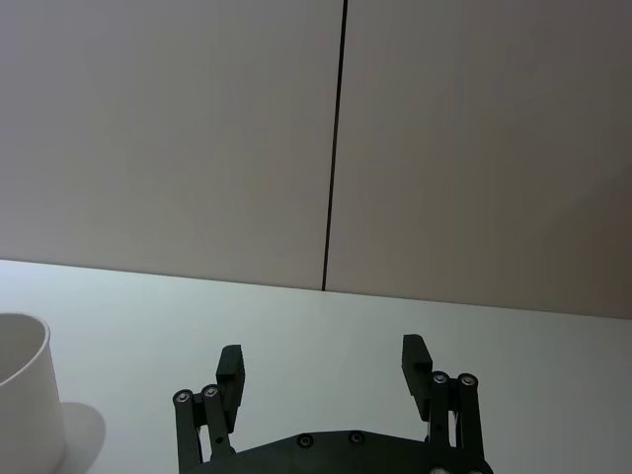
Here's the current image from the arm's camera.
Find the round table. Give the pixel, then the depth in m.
No round table in this image.
